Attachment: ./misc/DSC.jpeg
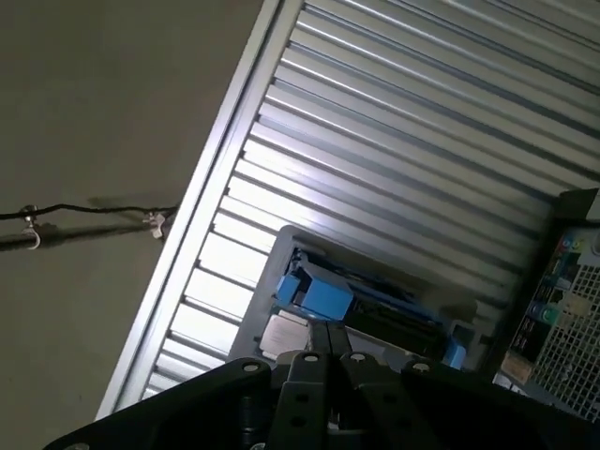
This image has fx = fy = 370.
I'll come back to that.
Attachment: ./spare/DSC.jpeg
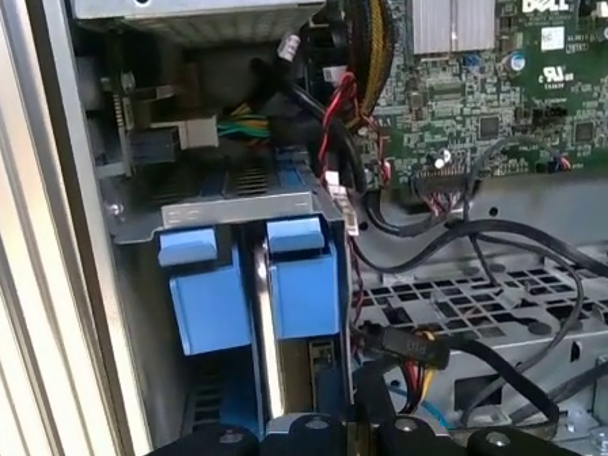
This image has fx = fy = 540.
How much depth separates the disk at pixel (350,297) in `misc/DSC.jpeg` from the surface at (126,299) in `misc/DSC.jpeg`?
95.0 cm

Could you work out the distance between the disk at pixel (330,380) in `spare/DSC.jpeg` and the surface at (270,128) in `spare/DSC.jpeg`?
11.2 cm

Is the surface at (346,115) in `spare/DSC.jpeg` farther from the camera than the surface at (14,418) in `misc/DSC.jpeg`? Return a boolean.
false

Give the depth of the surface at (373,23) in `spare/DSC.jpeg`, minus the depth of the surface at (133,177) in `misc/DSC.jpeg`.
-90.7 cm

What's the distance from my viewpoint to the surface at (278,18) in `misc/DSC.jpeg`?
36.6 cm

